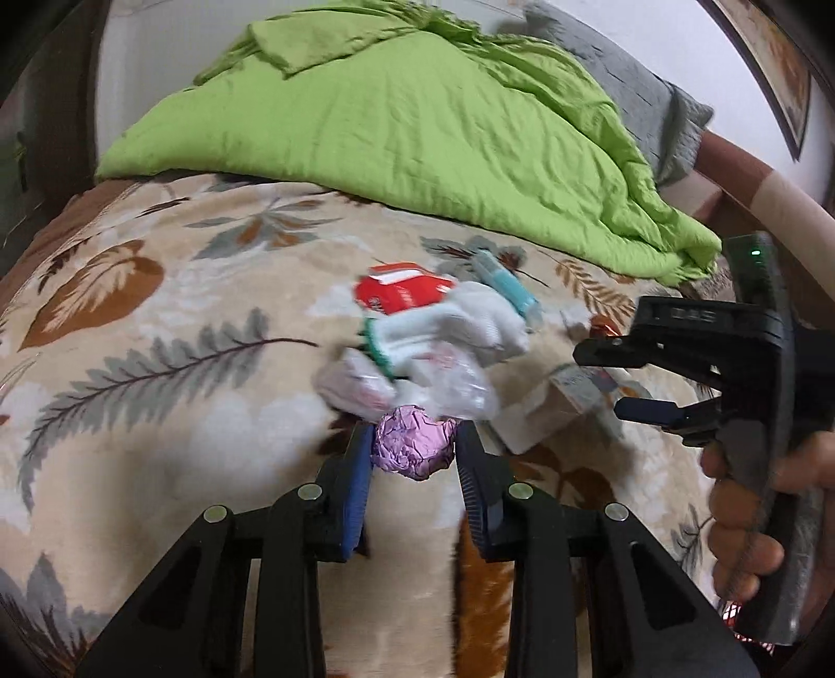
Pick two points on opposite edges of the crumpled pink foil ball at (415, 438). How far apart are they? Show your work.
Actual span ≈ 2.5 cm
Endpoints: (404, 476), (424, 410)
Apparent span = sqrt((424 - 404)^2 + (476 - 410)^2) = 69 px
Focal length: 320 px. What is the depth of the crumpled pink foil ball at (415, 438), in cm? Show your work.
Depth = focal length * actual span / apparent span = 320 * 2.5 / 69 = 11.6 cm
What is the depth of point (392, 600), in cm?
11.1
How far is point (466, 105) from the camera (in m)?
0.42
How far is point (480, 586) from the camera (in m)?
0.12
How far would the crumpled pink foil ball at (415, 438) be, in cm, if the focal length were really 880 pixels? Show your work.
Depth = focal length * actual span / apparent span = 880 * 2.5 / 69 = 31.9 cm
